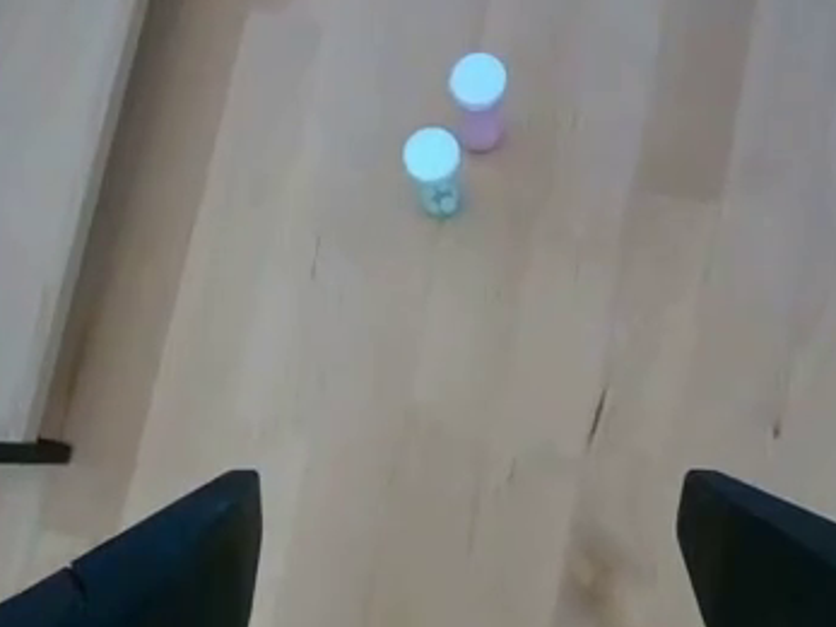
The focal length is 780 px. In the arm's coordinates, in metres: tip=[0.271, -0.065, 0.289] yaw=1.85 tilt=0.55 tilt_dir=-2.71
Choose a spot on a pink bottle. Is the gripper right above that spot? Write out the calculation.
Pink bottle: at (475, 83)
Where the gripper would land: (469, 531)
Gap right in the picture ≈ 0.007 m
Gap up in the picture ≈ 0.210 m
Picture right, in the arm's axes = (cos(yaw), sin(yaw)) = (cos(1.85), sin(1.85)) = (-0.276, 0.961)
Picture up, in the arm's axes = (-sin(yaw), cos(yaw)) = (-0.961, -0.276)
Move = gap right × picture right + gap up × picture up = 0.007 × (-0.276, 0.961) + 0.210 × (-0.961, -0.276) = (-0.204, -0.051) m
New position = tip + move = (0.271, -0.065) + (-0.204, -0.051) = (0.067, -0.116) m
Distance to move = √((-0.204)² + (-0.051)²) = 0.210 m
Lined up (within 0.02 m)? 0.210 ≥ 0.02, so no
